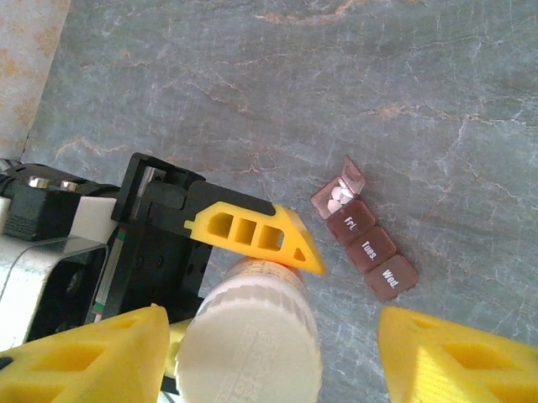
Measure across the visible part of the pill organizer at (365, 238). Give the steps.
Real span ≈ 11.3 cm
Edges: (332, 179), (400, 292)
Span in pixels = √((400 − 332)² + (292 − 179)²) = 132 px
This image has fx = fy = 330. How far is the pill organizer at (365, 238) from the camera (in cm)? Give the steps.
Distance from the camera = focal length × real span / span in pixels = 330 × 11.3 / 132 = 28.3 cm
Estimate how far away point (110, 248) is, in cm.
15.3
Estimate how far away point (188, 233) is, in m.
0.14
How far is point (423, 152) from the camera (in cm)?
28.3
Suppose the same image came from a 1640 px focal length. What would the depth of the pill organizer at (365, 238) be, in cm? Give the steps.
Distance from the camera = focal length × real span / span in pixels = 1640 × 11.3 / 132 = 140.4 cm
